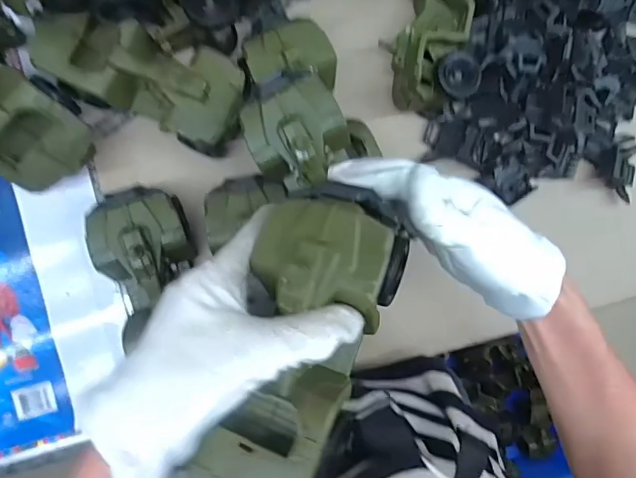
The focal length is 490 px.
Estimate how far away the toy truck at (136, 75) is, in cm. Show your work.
Edge pixels: (34, 21), (238, 114)
Actual span ≈ 20.1 cm
Span in the image = √((238 - 34)² + (114 - 21)²) = 224 px
Distance from the camera = focal length · actual span / span in the image = 490 · 20.1 / 224 = 44.0 cm
